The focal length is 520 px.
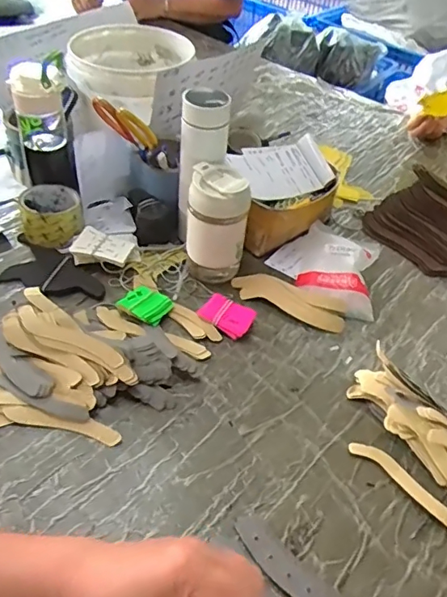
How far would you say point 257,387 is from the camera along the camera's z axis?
2.080 feet

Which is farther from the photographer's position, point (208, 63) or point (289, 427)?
point (208, 63)

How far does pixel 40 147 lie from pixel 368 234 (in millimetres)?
558

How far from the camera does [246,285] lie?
2.469 feet

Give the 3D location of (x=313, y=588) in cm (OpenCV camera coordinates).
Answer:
(8.2, 26.4, 46.4)

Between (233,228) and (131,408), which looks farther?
(233,228)

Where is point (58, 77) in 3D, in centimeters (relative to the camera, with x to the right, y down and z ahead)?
(-24.9, -33.3, 79.5)

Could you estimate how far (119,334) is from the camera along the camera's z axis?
0.64m

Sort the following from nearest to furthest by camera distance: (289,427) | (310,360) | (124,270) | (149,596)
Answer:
1. (149,596)
2. (289,427)
3. (310,360)
4. (124,270)

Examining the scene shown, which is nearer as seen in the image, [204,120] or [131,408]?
[131,408]

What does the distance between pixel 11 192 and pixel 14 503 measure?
24.91 inches

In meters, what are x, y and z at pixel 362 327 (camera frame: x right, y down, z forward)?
(0.194, 0.040, 0.721)

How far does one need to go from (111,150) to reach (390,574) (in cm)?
69.4

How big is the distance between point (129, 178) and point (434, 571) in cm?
69.8

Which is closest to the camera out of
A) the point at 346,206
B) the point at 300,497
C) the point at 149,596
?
the point at 149,596

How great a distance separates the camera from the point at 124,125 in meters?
0.74

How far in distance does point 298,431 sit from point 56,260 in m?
0.43

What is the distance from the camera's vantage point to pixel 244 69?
907mm

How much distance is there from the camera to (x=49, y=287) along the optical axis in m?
0.74

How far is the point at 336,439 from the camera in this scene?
587 millimetres

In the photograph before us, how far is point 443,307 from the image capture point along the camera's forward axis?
76.1 cm

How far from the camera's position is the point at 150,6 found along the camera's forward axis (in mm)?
1437

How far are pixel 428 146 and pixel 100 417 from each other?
34.59 inches
